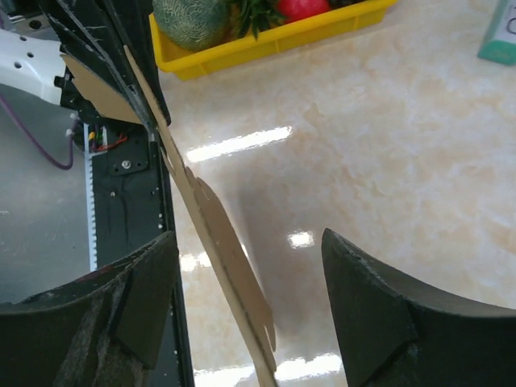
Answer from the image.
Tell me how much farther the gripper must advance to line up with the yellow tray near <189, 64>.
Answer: 37.9 cm
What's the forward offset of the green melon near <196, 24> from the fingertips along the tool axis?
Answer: 40.2 cm
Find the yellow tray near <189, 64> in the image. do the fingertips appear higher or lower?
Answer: lower
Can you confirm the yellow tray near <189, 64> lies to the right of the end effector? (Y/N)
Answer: N
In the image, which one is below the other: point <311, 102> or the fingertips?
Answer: the fingertips
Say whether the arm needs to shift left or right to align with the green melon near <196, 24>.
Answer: left
